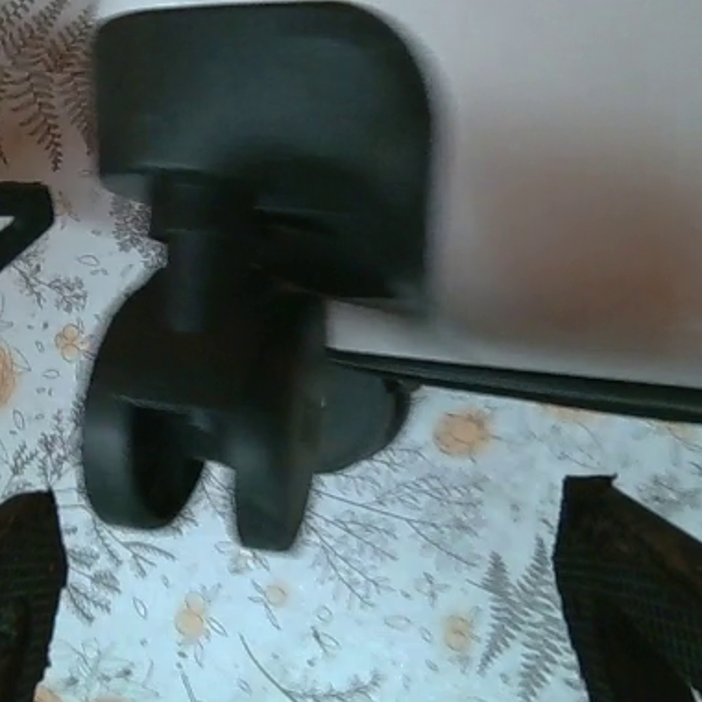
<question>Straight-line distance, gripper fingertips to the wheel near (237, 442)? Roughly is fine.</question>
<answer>44 mm</answer>
